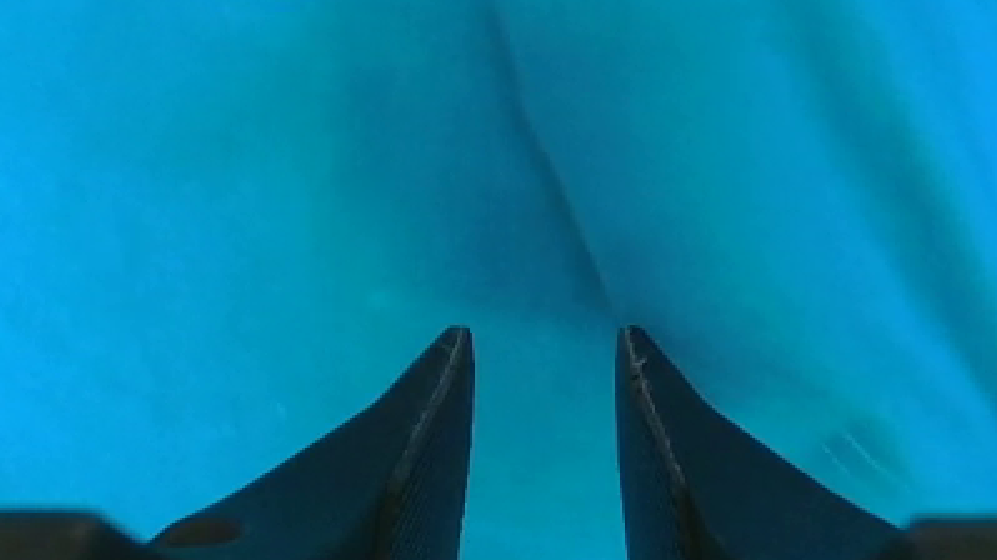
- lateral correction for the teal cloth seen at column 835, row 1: Right.
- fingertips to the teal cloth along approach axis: 3.2 cm.
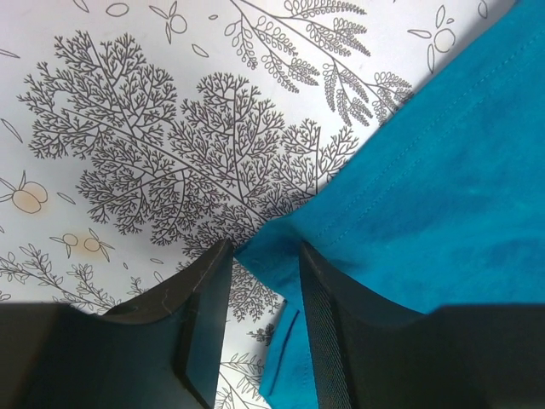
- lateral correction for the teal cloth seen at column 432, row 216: Right.
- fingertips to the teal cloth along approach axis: 0.6 cm.
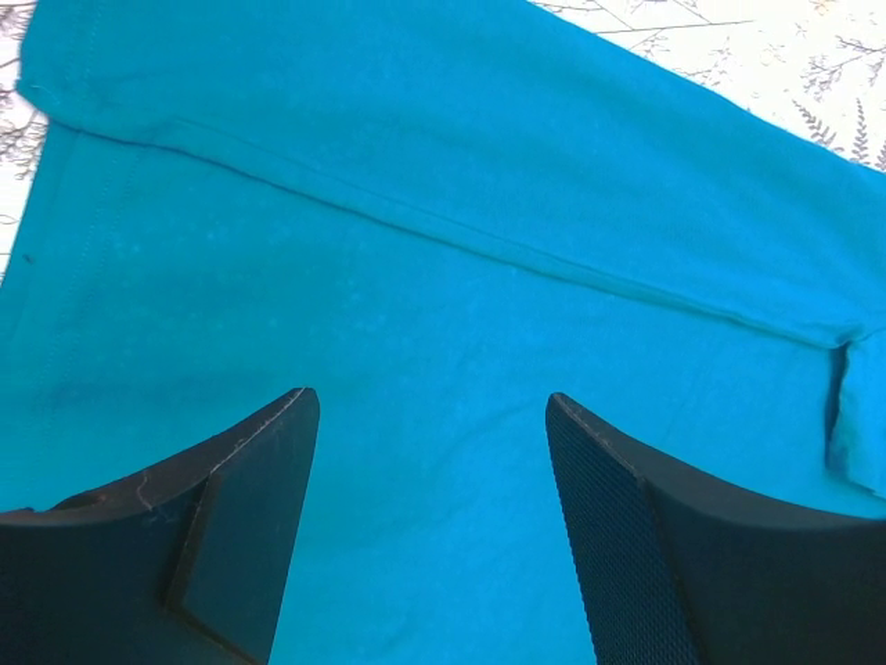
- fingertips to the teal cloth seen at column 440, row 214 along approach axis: 10.7 cm.
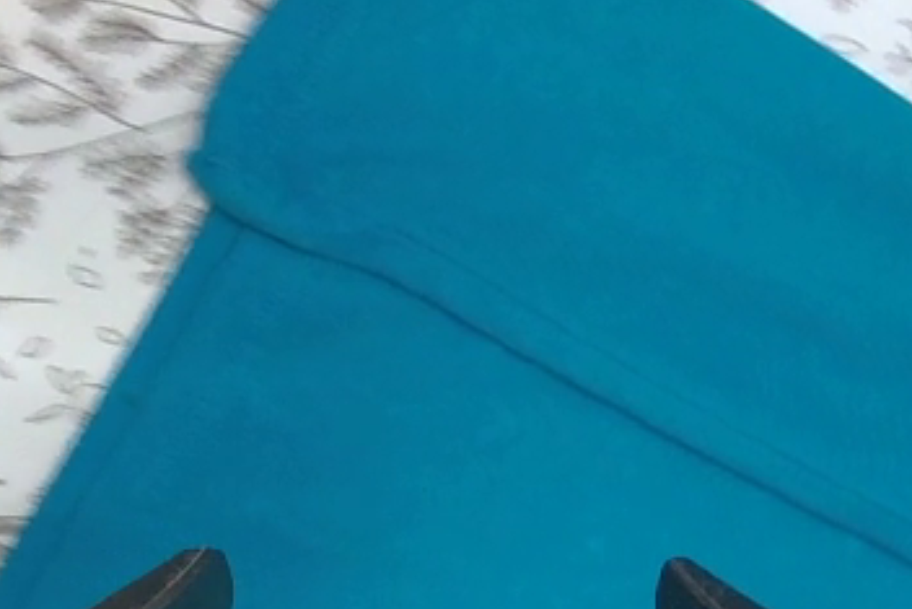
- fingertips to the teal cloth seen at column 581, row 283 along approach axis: 11.4 cm.
